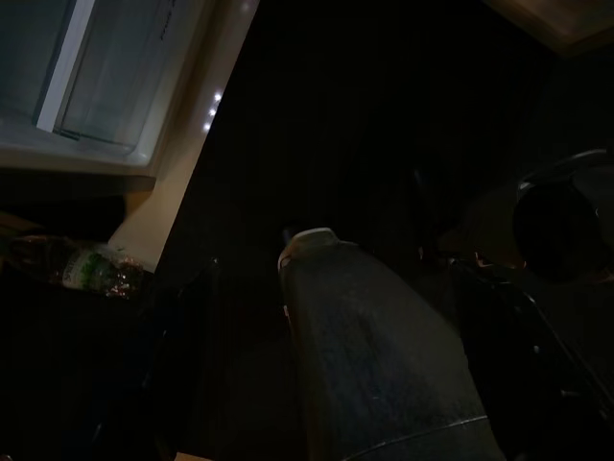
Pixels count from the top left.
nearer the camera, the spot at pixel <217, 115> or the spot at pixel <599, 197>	spot at pixel <599, 197>
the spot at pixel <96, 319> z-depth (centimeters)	58.2
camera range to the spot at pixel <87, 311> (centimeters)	57.8
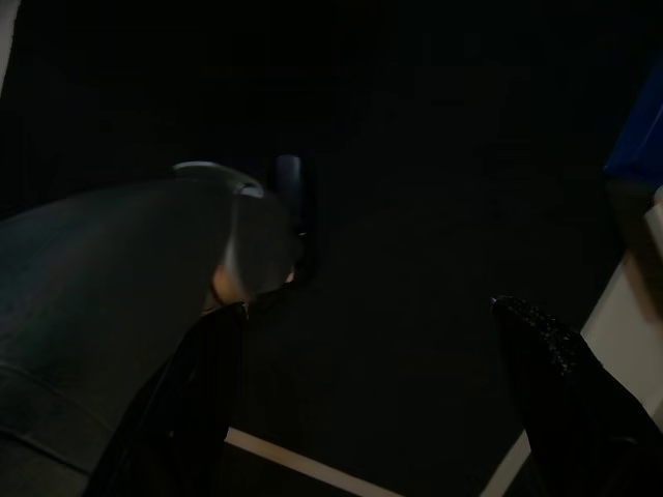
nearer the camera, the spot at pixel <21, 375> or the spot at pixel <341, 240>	spot at pixel <21, 375>
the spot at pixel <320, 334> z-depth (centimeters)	60.4
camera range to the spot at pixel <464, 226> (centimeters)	56.1
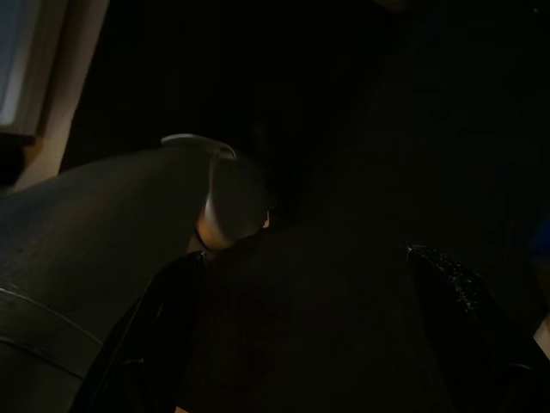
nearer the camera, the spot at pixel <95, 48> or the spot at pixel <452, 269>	spot at pixel <452, 269>
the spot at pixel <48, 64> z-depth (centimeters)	62.0
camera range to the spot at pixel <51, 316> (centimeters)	9.6
